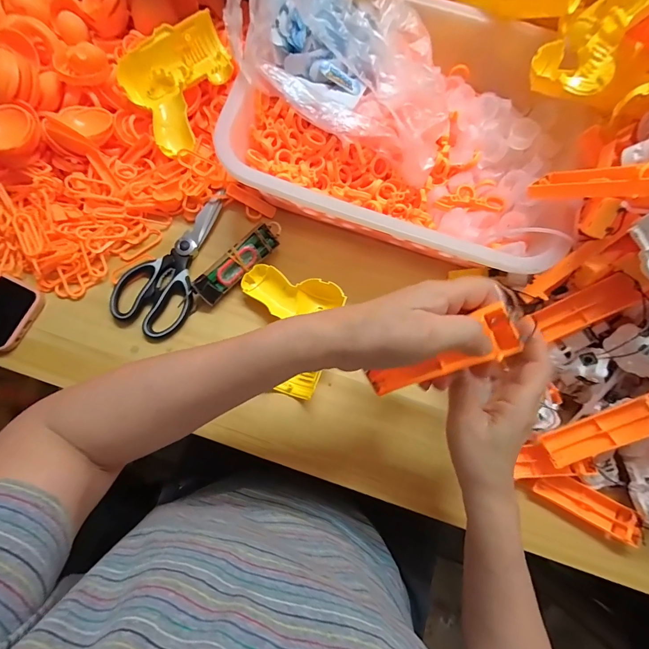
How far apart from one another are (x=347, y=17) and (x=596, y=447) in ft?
1.630

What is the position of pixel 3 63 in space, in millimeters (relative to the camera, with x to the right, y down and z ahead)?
(-341, -274, 376)

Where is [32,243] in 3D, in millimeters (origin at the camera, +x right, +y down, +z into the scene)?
(-328, -90, 388)

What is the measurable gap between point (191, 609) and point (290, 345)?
0.172m

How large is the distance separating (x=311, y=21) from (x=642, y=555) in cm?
64.3

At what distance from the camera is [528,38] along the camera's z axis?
17.41 inches

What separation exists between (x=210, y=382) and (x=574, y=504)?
1.310 ft

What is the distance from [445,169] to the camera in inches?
17.99

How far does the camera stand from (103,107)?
0.439 m

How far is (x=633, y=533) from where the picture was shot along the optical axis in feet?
1.177

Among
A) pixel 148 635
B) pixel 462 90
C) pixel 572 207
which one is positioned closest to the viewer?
pixel 148 635

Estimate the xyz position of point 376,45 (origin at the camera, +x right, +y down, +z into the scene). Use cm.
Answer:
(5.3, -29.0, 39.5)

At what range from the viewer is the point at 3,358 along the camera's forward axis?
15.15 inches

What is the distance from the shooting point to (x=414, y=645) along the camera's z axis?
25.2 cm

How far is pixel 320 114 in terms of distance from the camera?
1.292ft

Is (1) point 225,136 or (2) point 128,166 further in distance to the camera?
(2) point 128,166

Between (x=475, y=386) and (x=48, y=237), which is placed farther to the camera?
(x=48, y=237)

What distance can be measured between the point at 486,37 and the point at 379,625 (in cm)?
60.8

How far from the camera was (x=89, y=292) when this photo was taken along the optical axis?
1.360 feet

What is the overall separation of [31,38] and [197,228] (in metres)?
0.288

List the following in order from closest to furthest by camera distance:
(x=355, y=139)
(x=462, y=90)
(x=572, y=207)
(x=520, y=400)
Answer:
1. (x=520, y=400)
2. (x=572, y=207)
3. (x=355, y=139)
4. (x=462, y=90)

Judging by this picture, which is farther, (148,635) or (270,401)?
(270,401)

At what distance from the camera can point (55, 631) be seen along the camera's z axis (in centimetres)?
16.4
